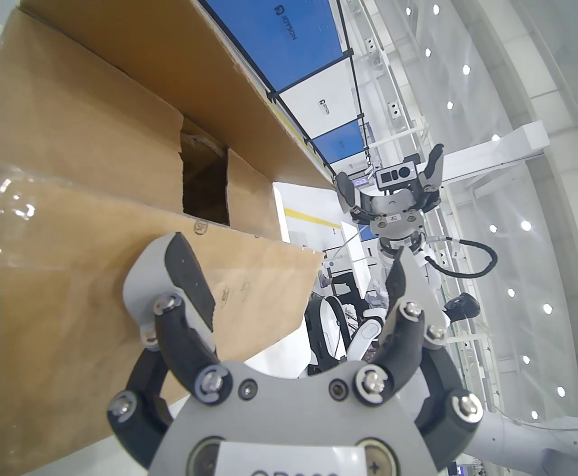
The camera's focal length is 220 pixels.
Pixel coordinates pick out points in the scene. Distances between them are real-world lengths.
A straight line from the point at (360, 159) to the point at (376, 176) would be 573 cm long.
The point at (274, 7) sits 183 cm from the camera.
Of the point at (356, 144) and the point at (318, 31), the camera is closer to the point at (318, 31).
Looking through the camera, the point at (360, 159) is about 554 cm away.
The distance from the camera to the point at (419, 225) is 30 cm.
The Euclidean distance from the point at (419, 225) to the point at (466, 309) measures 188 cm.
The camera sees the point at (376, 176) at a depth of 38 cm.
